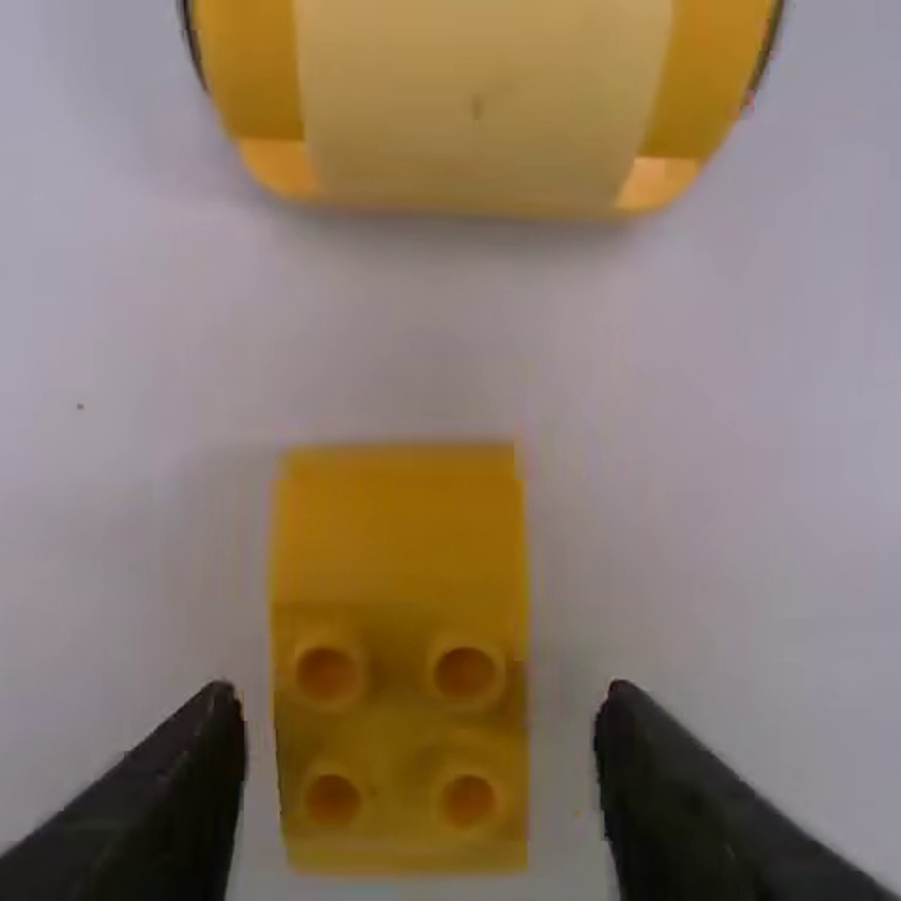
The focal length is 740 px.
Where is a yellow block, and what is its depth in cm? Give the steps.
Pixel: (398, 547)
Endpoints: (270, 662), (527, 657)
Size in pixels = √((527 - 270)² + (662 - 657)²) = 257 px
Physical size ≈ 3.0 cm
Distance = focal length × physical size / size in pixels = 740 × 3.0 / 257 = 8.6 cm
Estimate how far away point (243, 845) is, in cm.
11.6
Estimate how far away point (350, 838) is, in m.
0.089
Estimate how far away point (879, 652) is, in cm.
10.8
